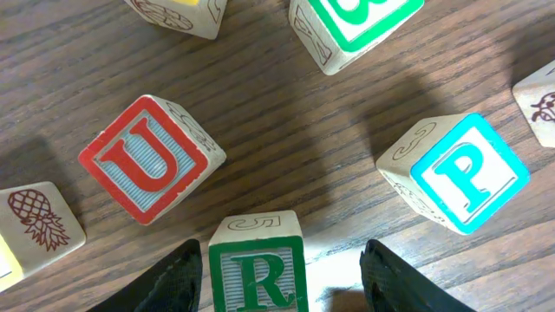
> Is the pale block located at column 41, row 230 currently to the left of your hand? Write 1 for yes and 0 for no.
1
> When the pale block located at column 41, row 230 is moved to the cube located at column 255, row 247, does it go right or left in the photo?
right
